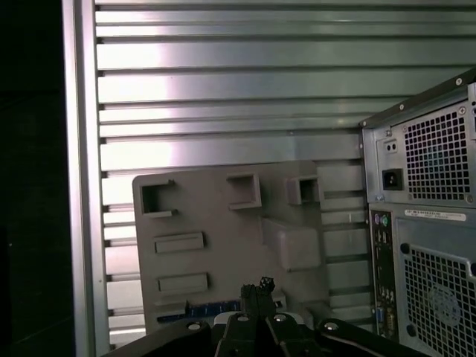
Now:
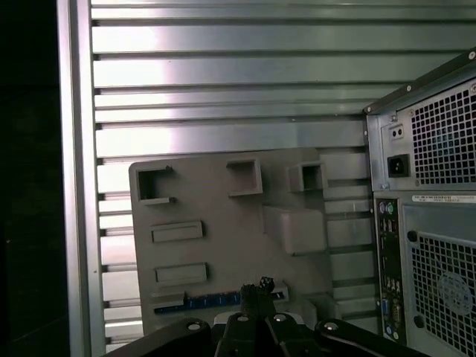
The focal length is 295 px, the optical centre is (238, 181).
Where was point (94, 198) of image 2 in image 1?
[98, 211]
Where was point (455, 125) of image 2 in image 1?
[445, 144]
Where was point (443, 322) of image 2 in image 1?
[433, 332]
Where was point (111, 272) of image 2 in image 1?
[116, 281]
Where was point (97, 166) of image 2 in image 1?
[101, 179]
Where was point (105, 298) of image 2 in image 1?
[109, 306]
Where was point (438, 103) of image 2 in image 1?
[429, 122]
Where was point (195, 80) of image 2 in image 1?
[197, 95]
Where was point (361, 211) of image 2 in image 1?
[356, 222]
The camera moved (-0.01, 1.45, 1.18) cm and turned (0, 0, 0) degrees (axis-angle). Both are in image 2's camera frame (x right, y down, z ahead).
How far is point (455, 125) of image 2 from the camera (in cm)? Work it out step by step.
In image 1: (445, 144)
Lens distortion: small
Corrected for the turn = (445, 144) rotated by (0, 0, 0) degrees = (445, 144)
Disparity in y = 144 − 125 = 19 px
Pixels from centre = 144 − 181 = -37 px
Depth = (focal length × move down − pixels from centre × move ahead) ÷ disparity = (295 × 1.45 − (-37) × 1.18) ÷ 19 = (427.75 − (-43.66)) ÷ 19 = 471.41 ÷ 19 = 24.8 cm
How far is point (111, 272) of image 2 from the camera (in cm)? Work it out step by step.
In image 1: (116, 281)
Lens distortion: small
Corrected for the turn = (116, 281) rotated by (0, 0, 0) degrees = (116, 281)
Disparity in y = 281 − 272 = 9 px, too small to triangulate
Depth ≈ 32.4 cm
